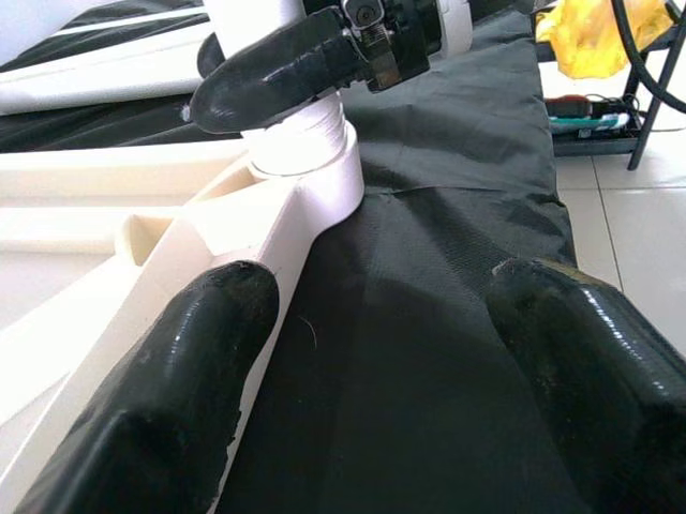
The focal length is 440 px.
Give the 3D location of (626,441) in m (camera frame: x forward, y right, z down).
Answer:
(0.062, 0.040, 0.026)

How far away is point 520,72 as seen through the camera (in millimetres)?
281

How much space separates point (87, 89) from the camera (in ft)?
1.110

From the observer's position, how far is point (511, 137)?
23.4 centimetres

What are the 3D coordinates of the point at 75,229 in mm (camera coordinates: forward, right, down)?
(206, -129, -13)

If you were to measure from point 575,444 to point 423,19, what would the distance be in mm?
138

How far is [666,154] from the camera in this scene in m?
0.953

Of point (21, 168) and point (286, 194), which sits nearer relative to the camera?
point (286, 194)

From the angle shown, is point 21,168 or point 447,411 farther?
point 21,168

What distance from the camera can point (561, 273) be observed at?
3.11 inches

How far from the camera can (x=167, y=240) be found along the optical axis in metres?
0.166

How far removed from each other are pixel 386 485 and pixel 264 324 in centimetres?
7.5

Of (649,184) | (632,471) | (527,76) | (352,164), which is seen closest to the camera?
(632,471)

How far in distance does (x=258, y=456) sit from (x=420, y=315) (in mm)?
77

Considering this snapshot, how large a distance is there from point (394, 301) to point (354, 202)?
6.0 centimetres

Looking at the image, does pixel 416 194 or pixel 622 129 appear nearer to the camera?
pixel 416 194

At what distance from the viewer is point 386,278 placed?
18.6cm

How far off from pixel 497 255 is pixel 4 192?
28.3 cm

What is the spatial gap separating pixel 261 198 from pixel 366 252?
53 mm

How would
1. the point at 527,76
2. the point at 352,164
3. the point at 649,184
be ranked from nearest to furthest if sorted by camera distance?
the point at 352,164 < the point at 527,76 < the point at 649,184

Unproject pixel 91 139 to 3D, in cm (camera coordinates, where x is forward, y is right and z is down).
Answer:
(31.4, -18.6, -8.5)

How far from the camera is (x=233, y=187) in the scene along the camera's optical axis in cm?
19.4

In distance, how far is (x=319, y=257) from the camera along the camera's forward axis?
0.671 feet
